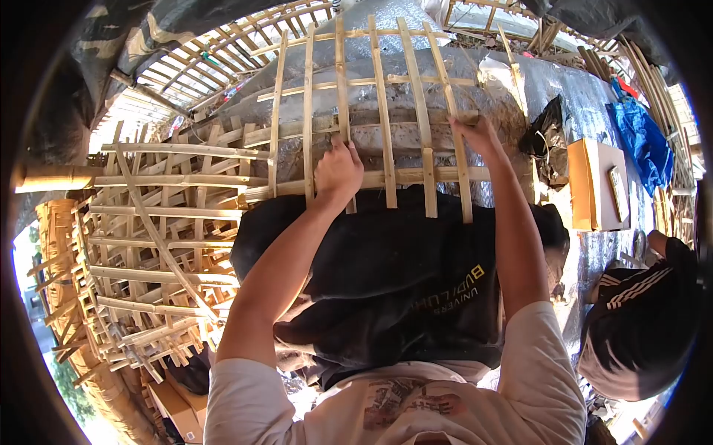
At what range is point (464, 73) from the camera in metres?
0.485

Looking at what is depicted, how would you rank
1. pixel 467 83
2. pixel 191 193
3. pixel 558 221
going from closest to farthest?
1. pixel 558 221
2. pixel 467 83
3. pixel 191 193

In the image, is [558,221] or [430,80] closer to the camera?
[558,221]

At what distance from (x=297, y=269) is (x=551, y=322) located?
1.242 feet

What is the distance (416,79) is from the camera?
1.323 ft

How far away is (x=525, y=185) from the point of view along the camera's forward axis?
0.489m

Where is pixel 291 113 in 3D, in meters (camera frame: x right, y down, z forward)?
(-0.184, -0.302, 0.518)

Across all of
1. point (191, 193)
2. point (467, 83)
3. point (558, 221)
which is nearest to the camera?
point (558, 221)

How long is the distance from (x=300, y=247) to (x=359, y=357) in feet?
0.656

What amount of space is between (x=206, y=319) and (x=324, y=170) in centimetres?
43.3

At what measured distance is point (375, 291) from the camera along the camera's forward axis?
14.91 inches

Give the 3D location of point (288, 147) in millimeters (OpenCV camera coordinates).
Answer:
(-190, -211, 541)

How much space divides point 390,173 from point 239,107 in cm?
51.2

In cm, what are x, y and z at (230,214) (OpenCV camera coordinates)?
(-30.3, -3.4, 46.3)

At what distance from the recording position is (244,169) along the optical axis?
1.578 feet

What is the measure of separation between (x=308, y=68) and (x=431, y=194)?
1.287 feet

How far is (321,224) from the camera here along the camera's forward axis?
36.3cm

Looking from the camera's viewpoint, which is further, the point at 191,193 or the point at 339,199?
the point at 191,193

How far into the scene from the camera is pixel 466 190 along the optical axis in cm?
41.2

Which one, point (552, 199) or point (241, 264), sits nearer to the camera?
point (241, 264)

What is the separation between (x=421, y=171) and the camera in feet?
1.380

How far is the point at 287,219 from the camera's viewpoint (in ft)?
1.252

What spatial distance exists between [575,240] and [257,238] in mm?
828
